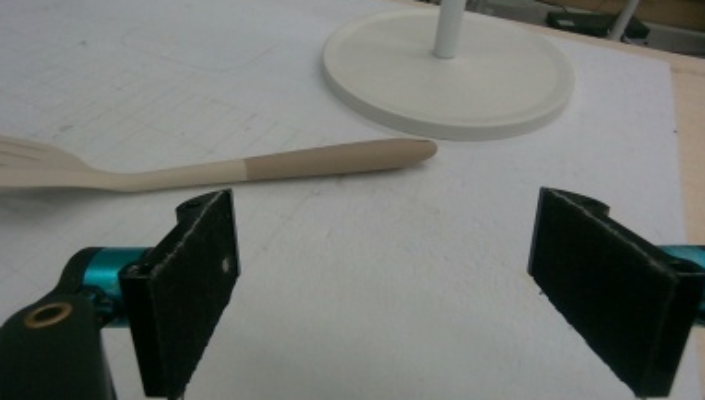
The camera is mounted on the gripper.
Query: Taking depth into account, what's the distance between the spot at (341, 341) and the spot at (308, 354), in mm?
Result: about 15 mm
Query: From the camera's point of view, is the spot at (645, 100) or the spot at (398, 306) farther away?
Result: the spot at (645, 100)
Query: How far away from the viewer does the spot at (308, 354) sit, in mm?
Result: about 169 mm
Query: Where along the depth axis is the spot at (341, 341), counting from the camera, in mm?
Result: about 174 mm
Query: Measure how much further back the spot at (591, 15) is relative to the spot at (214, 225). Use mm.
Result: about 1953 mm
